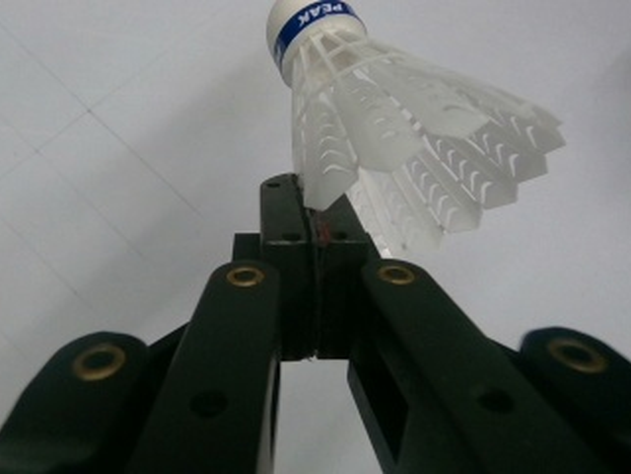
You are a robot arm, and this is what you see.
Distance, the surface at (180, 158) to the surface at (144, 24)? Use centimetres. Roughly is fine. roughly 8 cm
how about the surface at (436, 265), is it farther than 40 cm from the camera no
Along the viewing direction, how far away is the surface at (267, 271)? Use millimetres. roughly 83 mm
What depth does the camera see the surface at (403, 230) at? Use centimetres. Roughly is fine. roughly 13 cm
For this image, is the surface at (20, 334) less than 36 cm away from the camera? yes
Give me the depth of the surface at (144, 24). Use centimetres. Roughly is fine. roughly 21 cm
